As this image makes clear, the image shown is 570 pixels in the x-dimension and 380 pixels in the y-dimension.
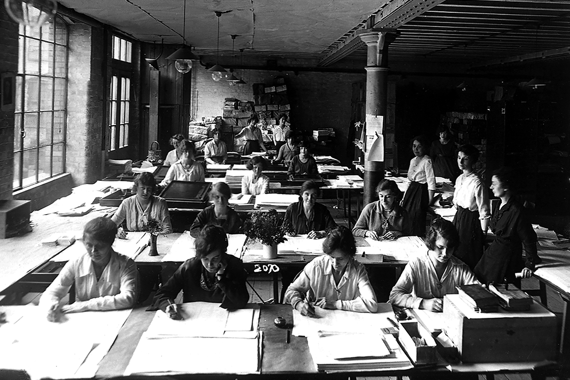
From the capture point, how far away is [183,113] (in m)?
12.6

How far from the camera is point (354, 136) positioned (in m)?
14.8

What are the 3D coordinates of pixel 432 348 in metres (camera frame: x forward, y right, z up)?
(2.42, 0.67, -0.72)

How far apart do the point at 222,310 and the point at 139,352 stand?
1.96 feet

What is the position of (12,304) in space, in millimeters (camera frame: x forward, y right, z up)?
(3708, -1907, -798)

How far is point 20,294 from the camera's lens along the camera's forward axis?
403 cm

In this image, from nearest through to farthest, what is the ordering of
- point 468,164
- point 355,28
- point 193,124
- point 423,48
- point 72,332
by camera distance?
point 72,332, point 468,164, point 355,28, point 423,48, point 193,124

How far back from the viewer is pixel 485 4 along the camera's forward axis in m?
5.89

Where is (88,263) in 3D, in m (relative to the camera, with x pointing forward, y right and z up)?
(3.22, -1.20, -0.45)

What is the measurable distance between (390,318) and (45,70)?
19.9ft

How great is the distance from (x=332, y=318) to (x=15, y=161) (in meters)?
4.85

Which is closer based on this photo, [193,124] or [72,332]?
[72,332]

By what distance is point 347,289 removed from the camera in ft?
10.9

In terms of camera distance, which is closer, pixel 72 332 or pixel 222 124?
pixel 72 332

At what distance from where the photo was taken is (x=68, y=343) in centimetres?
255

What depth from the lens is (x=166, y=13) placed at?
7910mm

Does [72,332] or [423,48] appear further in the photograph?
[423,48]

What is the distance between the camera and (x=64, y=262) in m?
3.95

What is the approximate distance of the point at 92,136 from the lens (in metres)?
8.73

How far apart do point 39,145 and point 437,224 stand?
5720 mm

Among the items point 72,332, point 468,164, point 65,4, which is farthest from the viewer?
point 65,4

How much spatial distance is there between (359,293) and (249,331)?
89 centimetres

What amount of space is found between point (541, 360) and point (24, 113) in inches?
231
